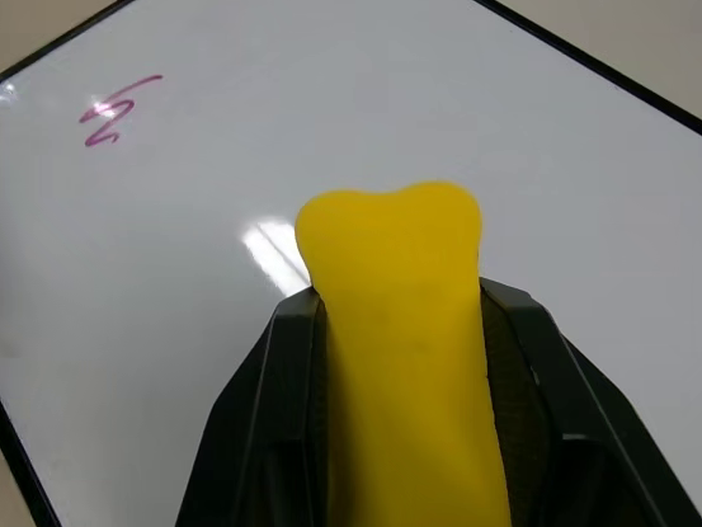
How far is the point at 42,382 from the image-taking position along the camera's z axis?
132 millimetres

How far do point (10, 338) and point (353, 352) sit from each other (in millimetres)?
110

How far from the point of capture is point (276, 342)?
2.91 inches

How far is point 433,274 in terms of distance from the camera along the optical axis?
0.091 m

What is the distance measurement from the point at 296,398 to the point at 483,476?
0.034 m

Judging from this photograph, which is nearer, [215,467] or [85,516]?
[215,467]

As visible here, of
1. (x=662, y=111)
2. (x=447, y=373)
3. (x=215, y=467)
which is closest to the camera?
(x=215, y=467)

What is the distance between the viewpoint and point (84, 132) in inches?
6.87

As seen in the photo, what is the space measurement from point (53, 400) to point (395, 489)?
99 millimetres

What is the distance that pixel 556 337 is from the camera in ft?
0.235

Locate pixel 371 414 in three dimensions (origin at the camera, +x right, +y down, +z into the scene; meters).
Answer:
(0.003, 0.025, 0.082)

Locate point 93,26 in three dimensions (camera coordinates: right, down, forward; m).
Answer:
(-0.104, -0.096, 0.198)

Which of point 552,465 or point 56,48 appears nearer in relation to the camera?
point 552,465

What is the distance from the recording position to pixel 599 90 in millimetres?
158

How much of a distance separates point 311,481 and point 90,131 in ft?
0.524

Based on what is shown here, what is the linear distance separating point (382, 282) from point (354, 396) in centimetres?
2.1

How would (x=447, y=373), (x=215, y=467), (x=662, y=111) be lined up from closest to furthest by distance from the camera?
1. (x=215, y=467)
2. (x=447, y=373)
3. (x=662, y=111)

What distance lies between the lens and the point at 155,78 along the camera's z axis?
7.18 inches

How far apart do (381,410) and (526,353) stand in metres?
0.026

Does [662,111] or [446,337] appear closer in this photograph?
[446,337]

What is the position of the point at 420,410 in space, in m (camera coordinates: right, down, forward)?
(0.011, 0.024, 0.082)

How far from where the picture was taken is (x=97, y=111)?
0.178 meters

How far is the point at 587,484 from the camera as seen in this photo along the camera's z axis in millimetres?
63
